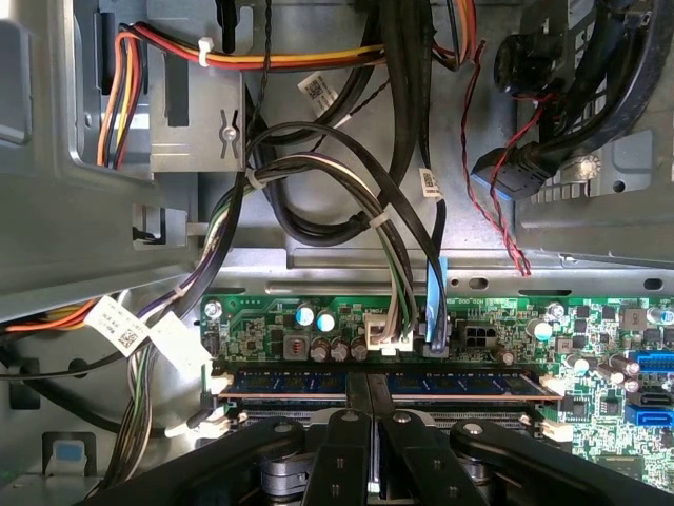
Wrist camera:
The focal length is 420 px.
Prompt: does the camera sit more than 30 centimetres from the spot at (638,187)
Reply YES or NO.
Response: NO

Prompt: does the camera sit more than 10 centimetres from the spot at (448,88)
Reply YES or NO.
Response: YES

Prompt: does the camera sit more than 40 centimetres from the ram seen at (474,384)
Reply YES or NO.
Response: NO

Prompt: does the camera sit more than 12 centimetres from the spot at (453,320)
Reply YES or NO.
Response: YES

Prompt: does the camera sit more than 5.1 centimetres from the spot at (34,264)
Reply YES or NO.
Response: YES

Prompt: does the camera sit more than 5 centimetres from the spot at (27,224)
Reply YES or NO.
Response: YES

